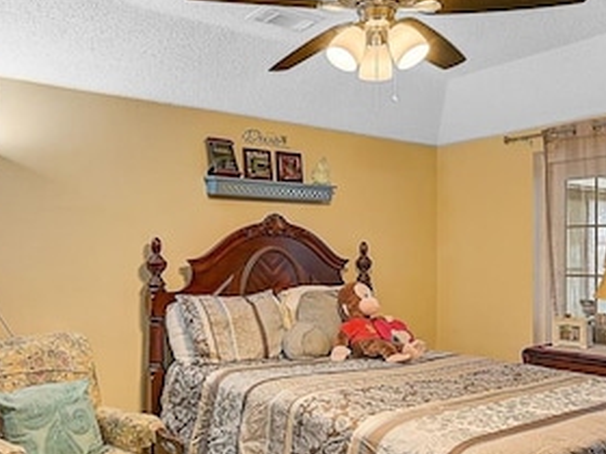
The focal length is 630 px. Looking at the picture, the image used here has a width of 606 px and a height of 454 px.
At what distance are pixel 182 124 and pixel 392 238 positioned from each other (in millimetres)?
1924

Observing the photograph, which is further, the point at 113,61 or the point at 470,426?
the point at 113,61

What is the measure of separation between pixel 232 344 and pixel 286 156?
1485 mm

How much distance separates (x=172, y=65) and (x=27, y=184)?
1.05m

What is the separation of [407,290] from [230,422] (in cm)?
248

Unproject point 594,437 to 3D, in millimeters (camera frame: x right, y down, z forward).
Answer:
(997, 728, 2170)

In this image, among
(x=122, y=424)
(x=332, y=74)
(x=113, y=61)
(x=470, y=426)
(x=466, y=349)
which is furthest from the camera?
(x=466, y=349)

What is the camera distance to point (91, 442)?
2.78 metres

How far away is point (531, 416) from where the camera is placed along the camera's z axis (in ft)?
7.83

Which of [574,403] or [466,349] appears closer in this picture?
[574,403]

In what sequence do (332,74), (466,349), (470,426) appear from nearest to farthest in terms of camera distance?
(470,426)
(332,74)
(466,349)

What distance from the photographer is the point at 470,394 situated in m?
2.72

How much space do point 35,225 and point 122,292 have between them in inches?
24.5

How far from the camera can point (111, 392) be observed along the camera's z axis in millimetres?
3576

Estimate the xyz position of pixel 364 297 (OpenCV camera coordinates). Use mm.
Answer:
(376, 440, 3886)

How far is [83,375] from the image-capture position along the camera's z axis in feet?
10.2

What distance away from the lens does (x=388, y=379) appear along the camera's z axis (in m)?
3.00

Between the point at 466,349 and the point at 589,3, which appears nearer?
the point at 589,3

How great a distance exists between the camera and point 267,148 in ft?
14.2

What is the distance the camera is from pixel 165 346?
3.62 metres

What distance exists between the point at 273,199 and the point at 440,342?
1987 millimetres

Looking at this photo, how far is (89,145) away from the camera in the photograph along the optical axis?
3.56 meters

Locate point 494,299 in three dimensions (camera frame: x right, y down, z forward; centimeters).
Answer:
(144, 56, 480)
